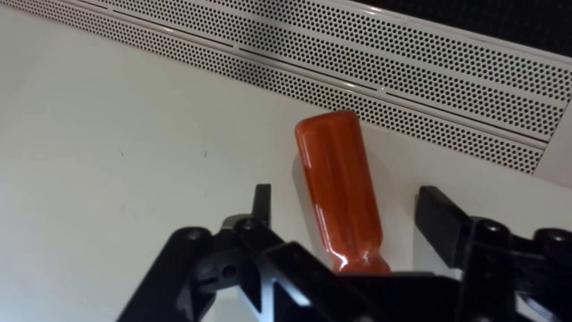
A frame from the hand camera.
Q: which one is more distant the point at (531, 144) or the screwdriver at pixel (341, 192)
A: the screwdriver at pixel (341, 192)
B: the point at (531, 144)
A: B
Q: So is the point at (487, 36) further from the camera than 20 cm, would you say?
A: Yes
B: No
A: A
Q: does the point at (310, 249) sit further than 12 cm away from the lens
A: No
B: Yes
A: B
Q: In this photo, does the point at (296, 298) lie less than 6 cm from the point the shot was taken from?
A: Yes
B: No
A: B
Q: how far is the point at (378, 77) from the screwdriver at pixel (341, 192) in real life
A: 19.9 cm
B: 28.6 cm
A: A
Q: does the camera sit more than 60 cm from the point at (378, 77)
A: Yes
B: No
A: B
